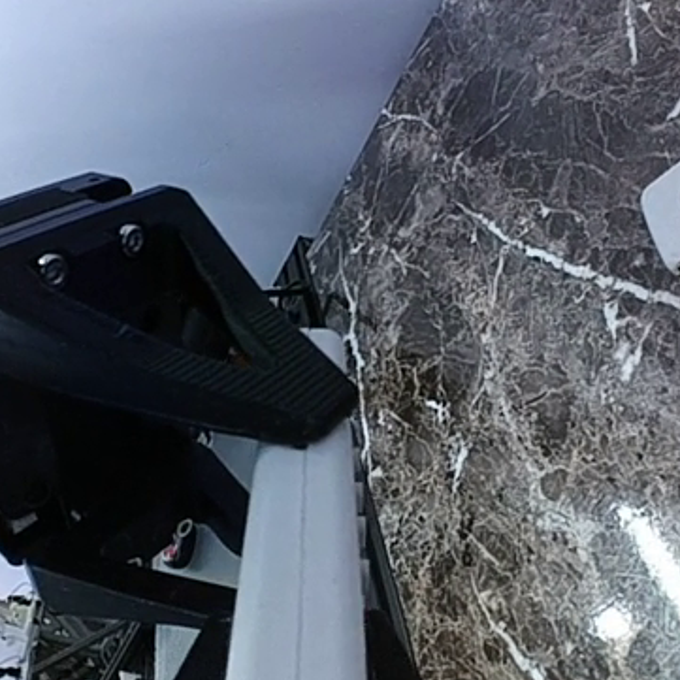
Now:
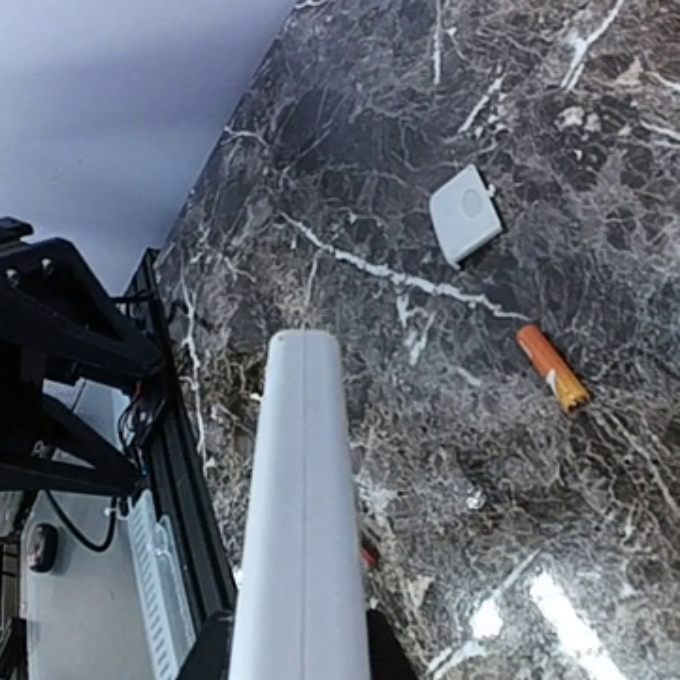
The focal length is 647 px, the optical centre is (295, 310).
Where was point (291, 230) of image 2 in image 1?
[469, 222]
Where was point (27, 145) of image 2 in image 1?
[172, 129]
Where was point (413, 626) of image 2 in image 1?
[615, 677]
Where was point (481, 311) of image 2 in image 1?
out of view
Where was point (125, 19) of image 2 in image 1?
out of view
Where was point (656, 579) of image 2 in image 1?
out of view
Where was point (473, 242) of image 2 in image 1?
out of view
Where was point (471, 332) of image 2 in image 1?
out of view
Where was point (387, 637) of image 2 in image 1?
on the gripper
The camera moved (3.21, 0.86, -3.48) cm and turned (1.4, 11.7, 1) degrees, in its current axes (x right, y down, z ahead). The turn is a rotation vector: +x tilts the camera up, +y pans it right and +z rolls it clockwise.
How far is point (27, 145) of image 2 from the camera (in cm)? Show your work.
Match in image 1: (172, 129)
Lens distortion: too large to triangulate
Depth by eye ≈ 70.2 cm
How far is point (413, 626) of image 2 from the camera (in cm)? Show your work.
Match in image 1: (615, 677)
Lens distortion: too large to triangulate
Depth by eye ≈ 25.3 cm
